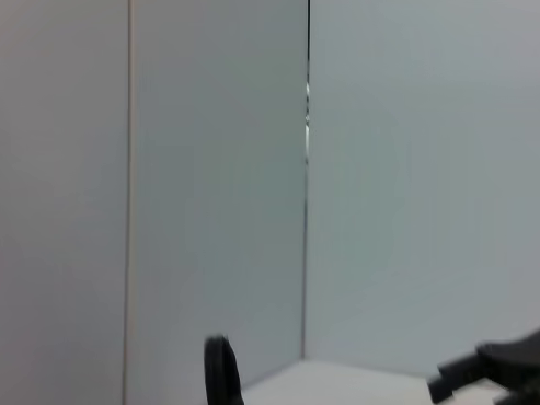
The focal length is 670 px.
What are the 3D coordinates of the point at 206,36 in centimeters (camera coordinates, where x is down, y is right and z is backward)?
(-19.1, -7.3, -75.9)

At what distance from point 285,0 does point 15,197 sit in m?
0.518

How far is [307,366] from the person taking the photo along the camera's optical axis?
992mm

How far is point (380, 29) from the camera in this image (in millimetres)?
937

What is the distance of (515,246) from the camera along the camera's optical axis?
34.41 inches

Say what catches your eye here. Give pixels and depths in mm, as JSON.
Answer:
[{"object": "handle", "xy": [222, 382], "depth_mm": 483}]

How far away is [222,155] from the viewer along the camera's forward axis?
0.801 m

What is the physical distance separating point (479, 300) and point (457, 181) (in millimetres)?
161

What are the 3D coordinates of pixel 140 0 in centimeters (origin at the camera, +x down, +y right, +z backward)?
(-20.1, -12.8, -65.8)

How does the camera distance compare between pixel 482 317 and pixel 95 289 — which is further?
pixel 482 317

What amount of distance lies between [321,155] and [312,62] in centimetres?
13.9

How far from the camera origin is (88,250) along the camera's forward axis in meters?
0.617

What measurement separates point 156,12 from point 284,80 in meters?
0.282

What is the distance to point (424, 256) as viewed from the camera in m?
0.928

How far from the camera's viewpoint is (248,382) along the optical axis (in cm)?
88.6

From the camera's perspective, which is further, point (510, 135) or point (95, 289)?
point (510, 135)

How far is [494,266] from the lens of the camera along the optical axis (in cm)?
88.7

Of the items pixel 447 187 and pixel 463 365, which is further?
pixel 447 187
